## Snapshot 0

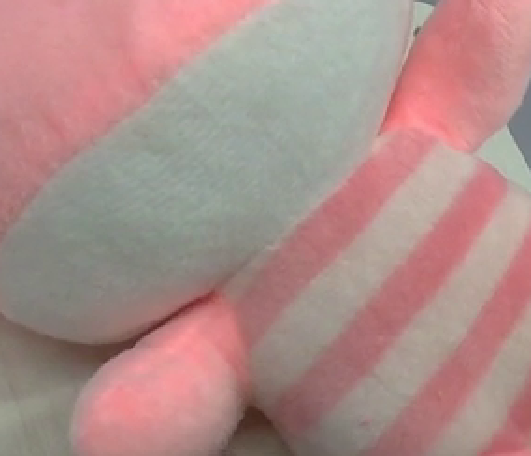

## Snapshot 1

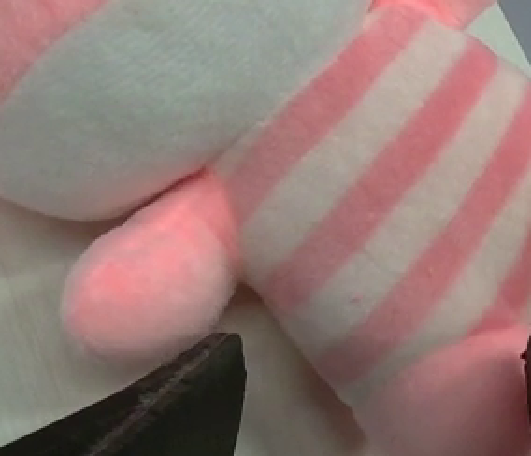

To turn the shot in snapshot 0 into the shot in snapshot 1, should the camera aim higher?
no
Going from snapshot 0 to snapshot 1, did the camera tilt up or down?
down
